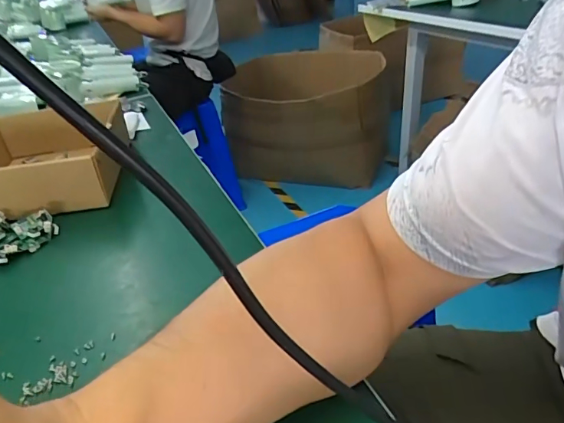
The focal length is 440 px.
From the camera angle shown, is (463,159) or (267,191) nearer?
(463,159)

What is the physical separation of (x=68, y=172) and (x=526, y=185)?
0.455 meters

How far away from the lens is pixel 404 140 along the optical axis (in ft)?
5.164

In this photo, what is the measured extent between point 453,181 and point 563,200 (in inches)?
2.07

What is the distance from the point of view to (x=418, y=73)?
1.421 meters

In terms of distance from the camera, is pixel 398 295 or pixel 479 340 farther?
pixel 479 340

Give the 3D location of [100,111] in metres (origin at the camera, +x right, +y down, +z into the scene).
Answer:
(-0.274, -0.151, 0.652)

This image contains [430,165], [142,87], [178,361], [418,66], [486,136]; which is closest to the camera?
[178,361]

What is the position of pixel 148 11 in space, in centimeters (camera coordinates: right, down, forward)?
(-45.1, -67.5, 146.7)

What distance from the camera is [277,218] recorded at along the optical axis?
1.927 meters

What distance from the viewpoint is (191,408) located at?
0.635 ft

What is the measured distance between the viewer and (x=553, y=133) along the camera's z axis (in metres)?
0.224

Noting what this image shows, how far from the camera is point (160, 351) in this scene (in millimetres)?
198

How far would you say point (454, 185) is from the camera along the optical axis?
26.1cm

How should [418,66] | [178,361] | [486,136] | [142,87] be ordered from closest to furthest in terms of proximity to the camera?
[178,361] → [486,136] → [142,87] → [418,66]

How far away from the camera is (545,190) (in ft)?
0.768

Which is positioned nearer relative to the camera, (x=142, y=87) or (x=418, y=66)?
(x=142, y=87)

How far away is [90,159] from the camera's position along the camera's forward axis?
1.617ft

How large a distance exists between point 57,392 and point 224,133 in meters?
1.702

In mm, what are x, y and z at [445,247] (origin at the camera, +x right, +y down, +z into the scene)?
(98, 22, 277)

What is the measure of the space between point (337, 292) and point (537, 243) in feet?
0.370

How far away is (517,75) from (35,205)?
1.653ft

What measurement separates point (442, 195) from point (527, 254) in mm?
56
